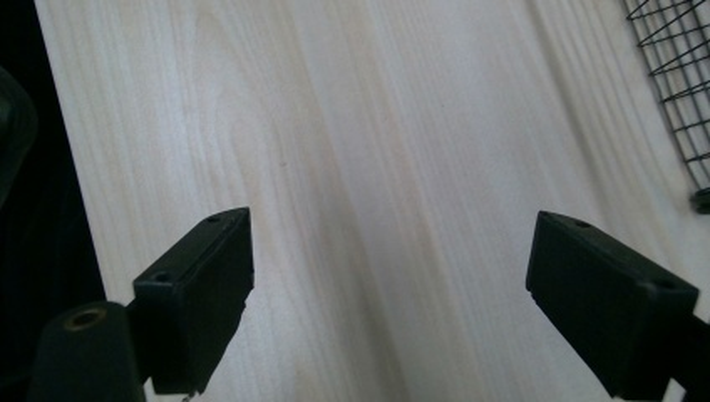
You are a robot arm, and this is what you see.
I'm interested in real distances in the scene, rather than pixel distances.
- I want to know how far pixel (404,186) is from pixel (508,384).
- roughly 8.9 centimeters
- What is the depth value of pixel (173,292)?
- roughly 6.1 centimeters
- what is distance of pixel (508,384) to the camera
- roughly 14.5 centimeters
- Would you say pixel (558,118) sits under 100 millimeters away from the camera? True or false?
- false
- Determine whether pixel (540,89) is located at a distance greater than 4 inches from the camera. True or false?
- true
